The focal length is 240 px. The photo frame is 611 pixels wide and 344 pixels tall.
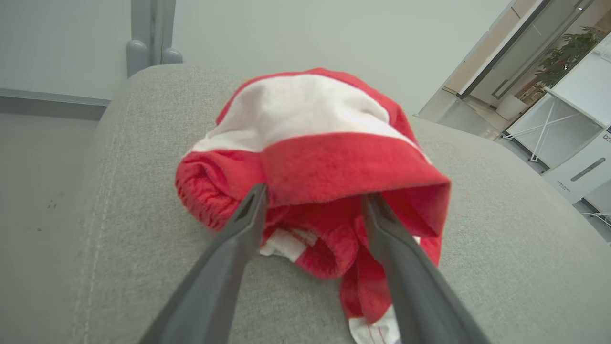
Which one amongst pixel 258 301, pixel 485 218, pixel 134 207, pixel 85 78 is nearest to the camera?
pixel 258 301

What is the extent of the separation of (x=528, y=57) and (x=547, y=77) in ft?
1.690

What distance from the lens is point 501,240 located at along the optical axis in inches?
10.66

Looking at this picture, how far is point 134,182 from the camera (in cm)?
16.6

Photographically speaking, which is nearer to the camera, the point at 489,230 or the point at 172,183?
the point at 172,183

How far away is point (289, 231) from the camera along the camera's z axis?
0.133m

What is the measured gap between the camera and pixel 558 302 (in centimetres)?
24.4

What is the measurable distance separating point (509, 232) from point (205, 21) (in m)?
0.656

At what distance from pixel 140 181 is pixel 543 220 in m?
0.578

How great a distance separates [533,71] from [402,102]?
14.478 ft

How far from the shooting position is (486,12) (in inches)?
28.38

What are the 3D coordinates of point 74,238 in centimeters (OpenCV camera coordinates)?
(-15.4, 4.5, 14.9)

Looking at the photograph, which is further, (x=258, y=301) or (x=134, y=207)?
(x=134, y=207)

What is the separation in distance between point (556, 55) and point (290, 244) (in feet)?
17.384

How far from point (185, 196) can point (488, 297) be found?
0.256m

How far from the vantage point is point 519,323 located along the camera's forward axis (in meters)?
0.193

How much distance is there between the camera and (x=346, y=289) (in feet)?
0.463

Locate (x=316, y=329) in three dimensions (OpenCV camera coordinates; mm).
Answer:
(6, 86, 126)

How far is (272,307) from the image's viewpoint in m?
0.127

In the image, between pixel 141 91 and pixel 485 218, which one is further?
pixel 485 218

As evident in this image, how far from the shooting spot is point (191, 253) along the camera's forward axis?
0.135 metres

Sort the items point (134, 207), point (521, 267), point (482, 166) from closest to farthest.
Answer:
1. point (134, 207)
2. point (521, 267)
3. point (482, 166)

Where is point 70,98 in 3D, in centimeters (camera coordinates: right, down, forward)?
(-53.1, -16.6, 50.4)
